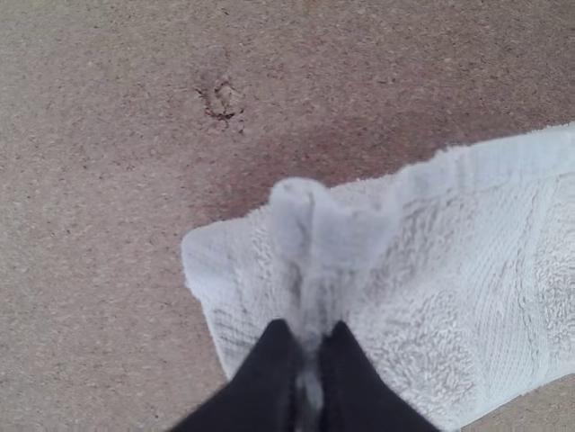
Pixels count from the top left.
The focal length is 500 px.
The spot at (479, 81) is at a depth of 15.5 centimetres.
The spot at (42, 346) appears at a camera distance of 14.3 centimetres.
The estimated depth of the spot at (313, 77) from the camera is 15.1 centimetres.
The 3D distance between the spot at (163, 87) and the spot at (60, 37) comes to 4.9 centimetres.
